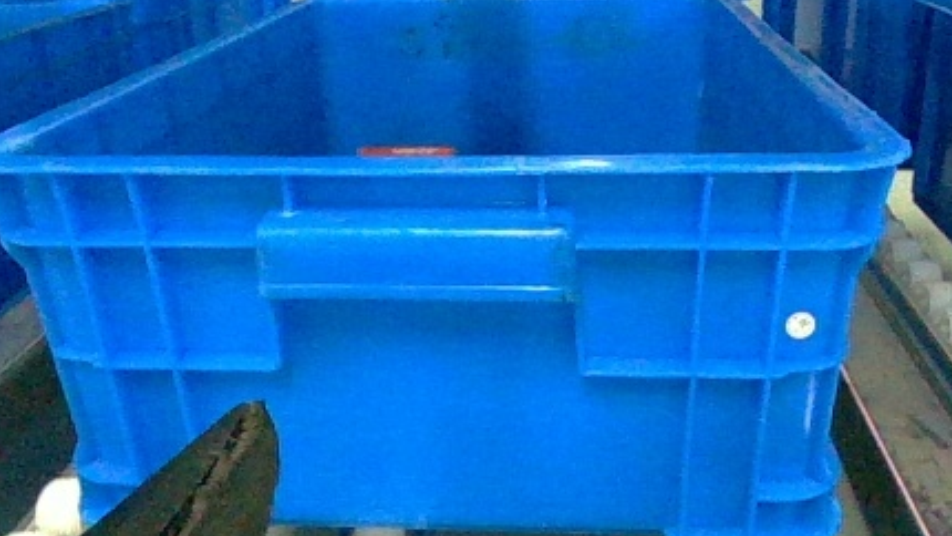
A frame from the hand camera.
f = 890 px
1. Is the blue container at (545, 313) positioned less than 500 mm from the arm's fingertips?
yes
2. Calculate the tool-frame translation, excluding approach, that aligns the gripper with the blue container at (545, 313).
left: 2 mm, then down: 90 mm
